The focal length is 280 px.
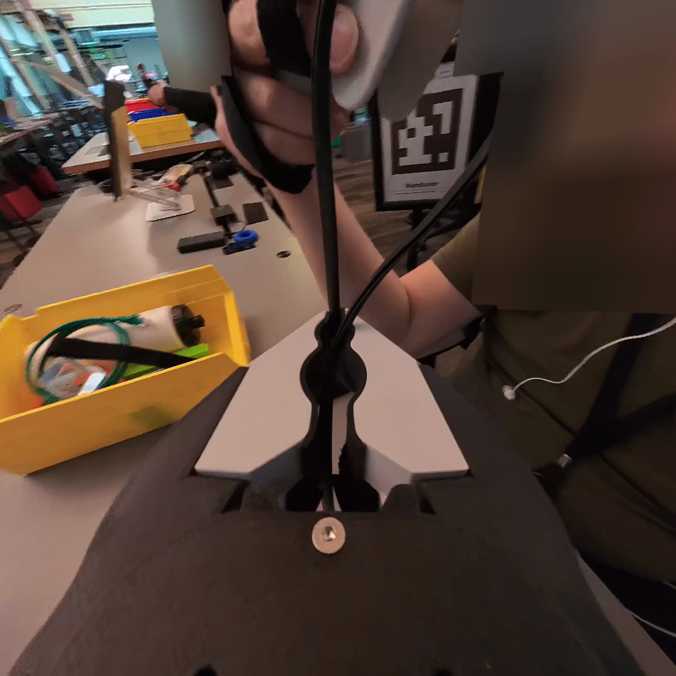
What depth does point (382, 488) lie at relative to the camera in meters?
0.07

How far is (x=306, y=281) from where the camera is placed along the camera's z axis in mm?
587

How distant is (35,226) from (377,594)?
465.5cm

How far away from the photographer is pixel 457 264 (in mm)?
331

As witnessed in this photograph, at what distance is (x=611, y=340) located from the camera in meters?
0.27

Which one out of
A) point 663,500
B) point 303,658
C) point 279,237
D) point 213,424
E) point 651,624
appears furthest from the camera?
point 279,237

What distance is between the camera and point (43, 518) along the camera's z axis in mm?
296

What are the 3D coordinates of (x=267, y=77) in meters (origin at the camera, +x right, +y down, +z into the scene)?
(-0.034, -0.124, 0.135)

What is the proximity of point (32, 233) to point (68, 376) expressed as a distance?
399.5 centimetres

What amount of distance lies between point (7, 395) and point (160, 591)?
1.587 ft

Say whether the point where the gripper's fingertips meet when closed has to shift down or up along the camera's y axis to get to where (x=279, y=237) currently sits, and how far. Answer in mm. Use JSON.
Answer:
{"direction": "up", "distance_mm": 274}

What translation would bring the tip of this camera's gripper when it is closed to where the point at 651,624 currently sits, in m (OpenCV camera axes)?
(0.309, 0.297, 0.127)

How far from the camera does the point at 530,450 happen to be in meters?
0.32

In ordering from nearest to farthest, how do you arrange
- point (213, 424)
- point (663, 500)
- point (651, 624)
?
point (213, 424) → point (663, 500) → point (651, 624)

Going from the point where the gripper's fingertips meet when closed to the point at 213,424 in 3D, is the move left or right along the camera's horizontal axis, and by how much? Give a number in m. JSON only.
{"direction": "left", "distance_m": 0.033}

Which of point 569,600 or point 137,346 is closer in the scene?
point 569,600

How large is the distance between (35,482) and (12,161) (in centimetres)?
526.8

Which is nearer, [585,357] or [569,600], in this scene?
[569,600]

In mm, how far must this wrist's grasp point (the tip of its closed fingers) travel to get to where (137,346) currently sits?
344

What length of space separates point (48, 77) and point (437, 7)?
7.42 m

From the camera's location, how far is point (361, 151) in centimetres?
399.5

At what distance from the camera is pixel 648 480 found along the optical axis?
258mm

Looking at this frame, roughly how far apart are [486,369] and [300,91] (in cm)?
38.4

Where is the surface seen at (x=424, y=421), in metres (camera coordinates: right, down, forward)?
(0.023, 0.022, 0.076)

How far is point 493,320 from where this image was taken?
1.202 ft

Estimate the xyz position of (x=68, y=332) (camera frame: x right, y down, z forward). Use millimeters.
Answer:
(-364, -7, 384)

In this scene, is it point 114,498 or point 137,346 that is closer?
point 114,498
